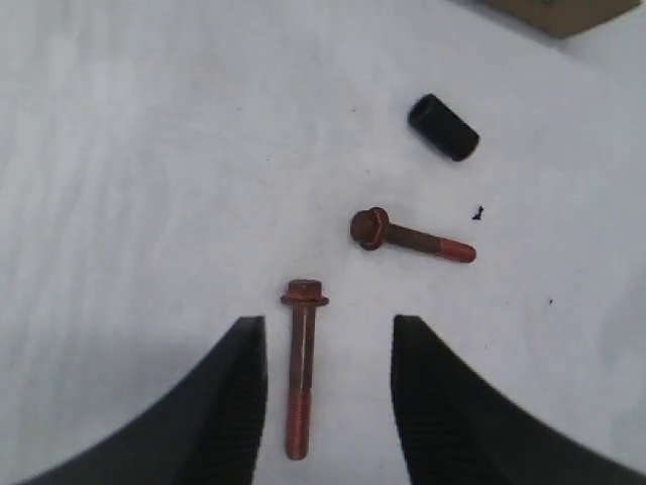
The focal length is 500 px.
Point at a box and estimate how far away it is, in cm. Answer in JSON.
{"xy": [561, 19], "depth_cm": 26.4}
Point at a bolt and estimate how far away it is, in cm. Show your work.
Pixel: (304, 295)
Edges: (304, 280), (304, 456)
Span in the image = 456 − 280 = 176 px
True span ≈ 6.8 cm
Distance from the camera = focal length × true span ÷ span in the image = 500 × 6.8 ÷ 176 = 19.3 cm
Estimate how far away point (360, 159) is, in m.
0.21
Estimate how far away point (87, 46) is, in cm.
16.6
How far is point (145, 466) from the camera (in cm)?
6.2
